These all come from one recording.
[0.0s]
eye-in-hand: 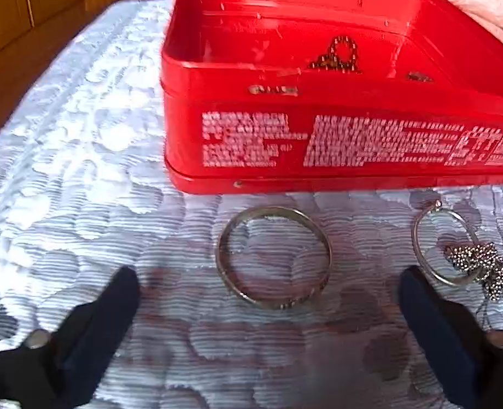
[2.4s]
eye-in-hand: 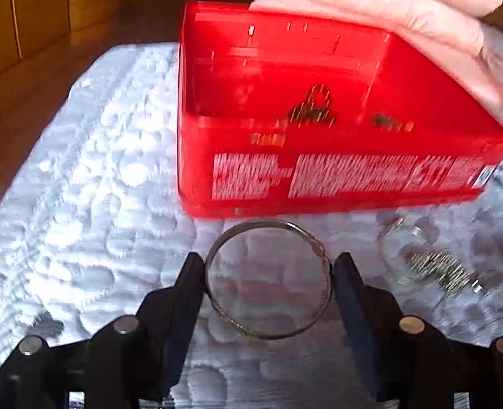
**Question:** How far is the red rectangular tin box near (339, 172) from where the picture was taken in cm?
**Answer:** 18.5 cm.

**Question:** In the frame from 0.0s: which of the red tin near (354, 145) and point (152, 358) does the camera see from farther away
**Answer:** The red tin near (354, 145).

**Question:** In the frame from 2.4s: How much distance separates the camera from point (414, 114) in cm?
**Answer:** 32.6 cm.

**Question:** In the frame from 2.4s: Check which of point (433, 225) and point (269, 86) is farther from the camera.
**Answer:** Point (269, 86).

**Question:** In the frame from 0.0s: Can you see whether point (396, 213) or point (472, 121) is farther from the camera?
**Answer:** Point (396, 213).

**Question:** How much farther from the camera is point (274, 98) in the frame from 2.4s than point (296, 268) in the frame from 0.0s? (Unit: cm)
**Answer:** 18.4 cm.

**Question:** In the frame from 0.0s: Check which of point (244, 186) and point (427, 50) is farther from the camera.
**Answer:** Point (427, 50).

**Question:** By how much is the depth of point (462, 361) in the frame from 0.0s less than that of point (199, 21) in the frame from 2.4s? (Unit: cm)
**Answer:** 24.4 cm.

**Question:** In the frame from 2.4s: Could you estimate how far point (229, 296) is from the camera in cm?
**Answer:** 16.6 cm.

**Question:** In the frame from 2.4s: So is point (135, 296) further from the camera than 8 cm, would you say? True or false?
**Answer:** True.

